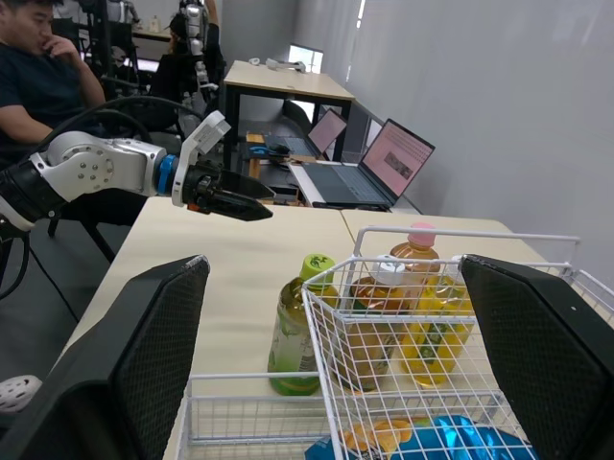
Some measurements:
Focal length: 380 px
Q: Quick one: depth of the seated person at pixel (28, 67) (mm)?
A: 1032 millimeters
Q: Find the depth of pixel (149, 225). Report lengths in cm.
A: 63.1 centimeters
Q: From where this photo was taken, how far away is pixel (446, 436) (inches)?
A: 10.0 inches
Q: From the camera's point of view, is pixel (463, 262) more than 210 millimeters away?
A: no
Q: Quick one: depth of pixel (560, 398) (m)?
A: 0.065 meters
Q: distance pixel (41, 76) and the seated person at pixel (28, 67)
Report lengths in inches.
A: 1.3 inches
